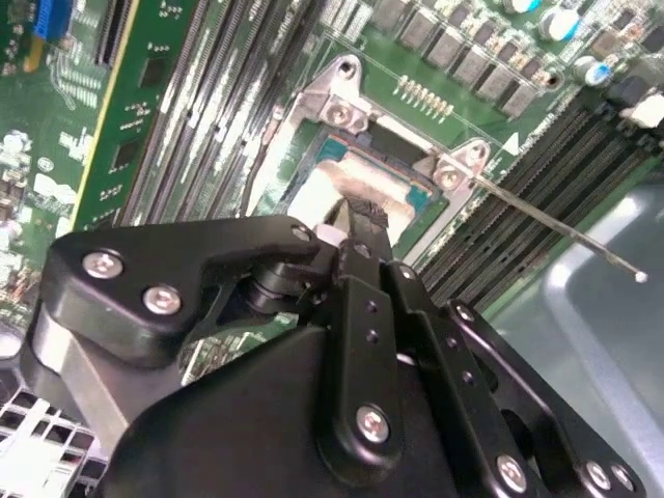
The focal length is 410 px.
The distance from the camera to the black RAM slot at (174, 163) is fifteen centimetres.
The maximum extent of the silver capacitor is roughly one centimetre.
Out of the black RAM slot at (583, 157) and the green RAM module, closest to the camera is the green RAM module.
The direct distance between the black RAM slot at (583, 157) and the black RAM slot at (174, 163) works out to fifteen centimetres.
